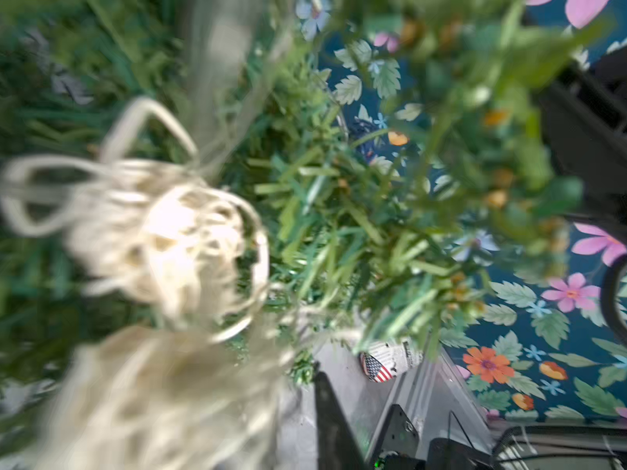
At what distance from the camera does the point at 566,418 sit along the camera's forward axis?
1.700 ft

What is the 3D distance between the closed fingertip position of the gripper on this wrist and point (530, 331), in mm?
571

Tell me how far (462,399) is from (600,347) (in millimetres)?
267

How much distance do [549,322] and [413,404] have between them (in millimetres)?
268

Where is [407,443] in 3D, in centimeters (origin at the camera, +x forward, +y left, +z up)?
(43.4, -15.2, -31.8)

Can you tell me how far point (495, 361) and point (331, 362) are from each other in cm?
37.1

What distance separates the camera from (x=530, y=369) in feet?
1.71

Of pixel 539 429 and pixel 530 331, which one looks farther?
pixel 539 429

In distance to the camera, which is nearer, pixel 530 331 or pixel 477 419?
pixel 530 331

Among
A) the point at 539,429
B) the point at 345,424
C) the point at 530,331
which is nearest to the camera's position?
the point at 345,424

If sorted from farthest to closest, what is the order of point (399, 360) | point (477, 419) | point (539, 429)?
point (477, 419) > point (539, 429) > point (399, 360)

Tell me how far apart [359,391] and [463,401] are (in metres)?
0.33

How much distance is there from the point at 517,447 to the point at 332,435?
73.8 cm

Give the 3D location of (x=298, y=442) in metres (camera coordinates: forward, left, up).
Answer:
(0.333, 0.019, -0.249)

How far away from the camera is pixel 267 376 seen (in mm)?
79

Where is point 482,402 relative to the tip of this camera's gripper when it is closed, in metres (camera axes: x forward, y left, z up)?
(0.517, -0.386, -0.305)

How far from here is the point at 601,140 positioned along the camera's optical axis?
0.236 ft

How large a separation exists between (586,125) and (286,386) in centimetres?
37.7

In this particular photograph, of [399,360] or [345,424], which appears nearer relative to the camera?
[345,424]

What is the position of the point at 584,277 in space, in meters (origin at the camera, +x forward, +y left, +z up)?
(0.416, -0.406, -0.059)

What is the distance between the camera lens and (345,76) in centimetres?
51.1

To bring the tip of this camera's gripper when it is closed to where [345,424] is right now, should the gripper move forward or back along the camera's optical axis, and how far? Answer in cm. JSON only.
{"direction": "back", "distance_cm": 2.6}

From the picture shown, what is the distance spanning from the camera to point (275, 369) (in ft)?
0.28

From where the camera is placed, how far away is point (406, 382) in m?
0.51

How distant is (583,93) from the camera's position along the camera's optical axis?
0.232 feet

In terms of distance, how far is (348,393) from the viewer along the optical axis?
1.355ft
